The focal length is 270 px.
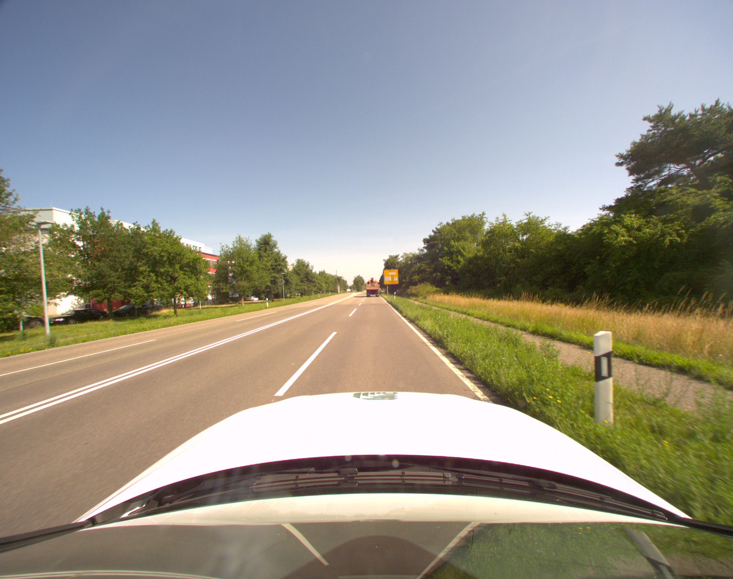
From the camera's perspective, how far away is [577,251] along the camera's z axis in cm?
2420

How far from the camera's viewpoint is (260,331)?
10.4 m

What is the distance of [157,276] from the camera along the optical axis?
2588 cm

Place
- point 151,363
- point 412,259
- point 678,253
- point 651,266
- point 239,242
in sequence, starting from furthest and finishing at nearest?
point 412,259
point 239,242
point 651,266
point 678,253
point 151,363

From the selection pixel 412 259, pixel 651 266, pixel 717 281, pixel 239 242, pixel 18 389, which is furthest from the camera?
pixel 412 259

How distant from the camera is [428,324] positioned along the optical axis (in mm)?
9757

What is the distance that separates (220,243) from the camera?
40960mm

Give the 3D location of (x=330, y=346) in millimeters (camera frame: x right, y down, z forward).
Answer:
(-1110, 1563, 7374)

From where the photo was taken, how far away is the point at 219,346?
769 cm

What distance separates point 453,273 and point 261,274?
30.6m

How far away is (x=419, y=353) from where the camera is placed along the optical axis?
6.50 metres

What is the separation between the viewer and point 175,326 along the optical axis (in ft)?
50.3

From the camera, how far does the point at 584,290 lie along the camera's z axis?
22.8 metres

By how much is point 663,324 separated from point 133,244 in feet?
124

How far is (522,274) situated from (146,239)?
3767 cm

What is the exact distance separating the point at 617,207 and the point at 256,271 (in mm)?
44437

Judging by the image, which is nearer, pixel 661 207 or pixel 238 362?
pixel 238 362

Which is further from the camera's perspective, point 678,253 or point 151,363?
point 678,253

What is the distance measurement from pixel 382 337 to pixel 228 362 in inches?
173

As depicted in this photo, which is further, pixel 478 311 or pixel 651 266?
pixel 651 266

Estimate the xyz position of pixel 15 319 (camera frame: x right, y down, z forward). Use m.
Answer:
(-17.85, 1.55, 13.73)

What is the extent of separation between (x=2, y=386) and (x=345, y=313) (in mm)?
13846

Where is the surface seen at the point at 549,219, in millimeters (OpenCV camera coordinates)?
(18470, -7064, 28565)
